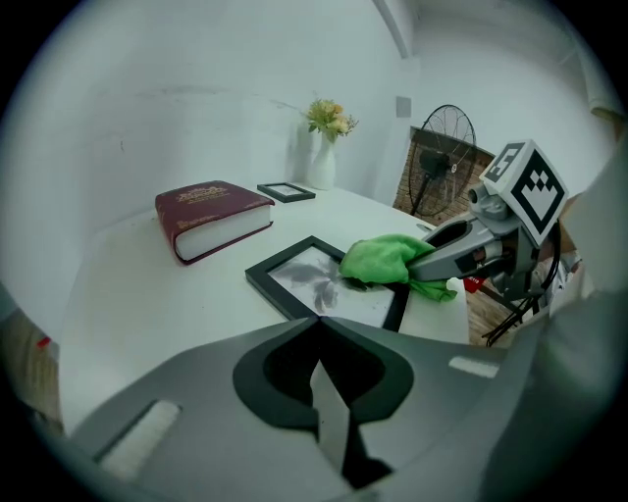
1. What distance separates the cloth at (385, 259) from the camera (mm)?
around 146 mm
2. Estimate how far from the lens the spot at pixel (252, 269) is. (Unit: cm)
around 15 cm
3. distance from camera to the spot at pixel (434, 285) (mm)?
around 149 mm
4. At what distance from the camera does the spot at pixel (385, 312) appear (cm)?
around 13 cm
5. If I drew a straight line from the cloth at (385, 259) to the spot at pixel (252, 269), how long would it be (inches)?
around 5 in
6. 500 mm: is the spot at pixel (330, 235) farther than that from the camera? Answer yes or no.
no
